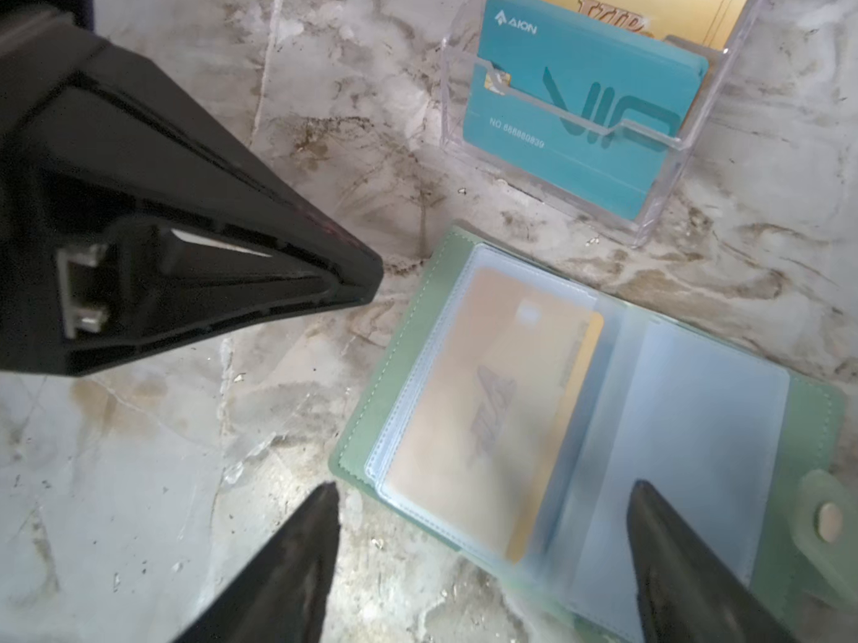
Operator: Compared with the golden card near (483, 414), which side is the card holder near (701, 447) on in the image, left or right? Format: JSON
Robot: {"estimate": "right"}
Operator: Which way, up or down in the image, would the card holder near (701, 447) have to slide to end up at the teal card near (579, 107)? Format: JSON
Robot: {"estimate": "up"}
Operator: with the gripper stationary, does the teal card near (579, 107) need to move left to line up with it? Format: JSON
Robot: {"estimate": true}
Operator: When the golden card near (483, 414) is moved to the teal card near (579, 107), is the motion up or down in the image? Format: JSON
Robot: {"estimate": "up"}
Operator: Is it true that advancing the gripper 20 centimetres would make its fingertips overshoot the teal card near (579, 107)? Format: JSON
Robot: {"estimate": true}
